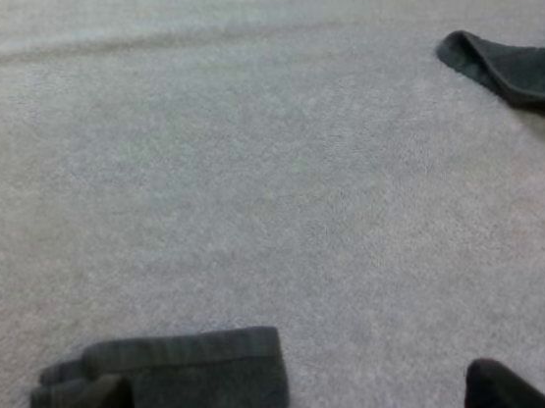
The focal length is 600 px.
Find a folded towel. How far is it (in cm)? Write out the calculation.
Position in the image: (192, 364)
Opposite edges: (49, 367), (285, 367)
Apparent size = 285 - 49 = 236 px
True size ≈ 12.1 cm
Distance from the camera = focal length · true size / apparent size = 600 · 12.1 / 236 = 30.8 cm
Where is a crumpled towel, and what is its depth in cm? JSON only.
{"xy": [520, 75], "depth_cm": 39.7}
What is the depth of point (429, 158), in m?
0.383
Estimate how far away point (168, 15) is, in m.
0.402
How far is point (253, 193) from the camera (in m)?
0.361
